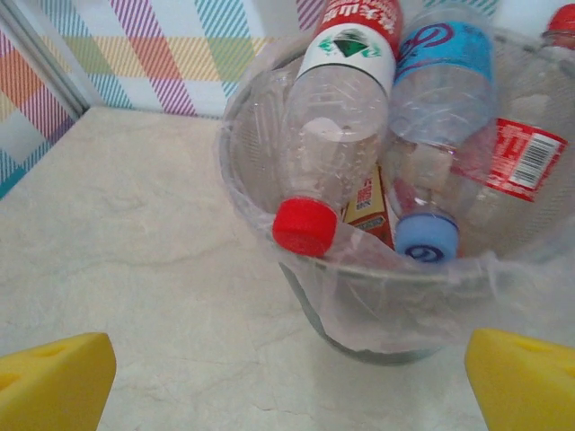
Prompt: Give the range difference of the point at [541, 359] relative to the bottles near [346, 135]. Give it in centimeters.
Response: -12.0

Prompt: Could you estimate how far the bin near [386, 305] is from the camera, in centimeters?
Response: 18.0

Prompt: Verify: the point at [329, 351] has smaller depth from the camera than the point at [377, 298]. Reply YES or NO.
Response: NO

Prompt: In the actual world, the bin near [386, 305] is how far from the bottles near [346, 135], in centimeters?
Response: 9.2

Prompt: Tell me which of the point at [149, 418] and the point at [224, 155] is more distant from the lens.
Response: point at [149, 418]

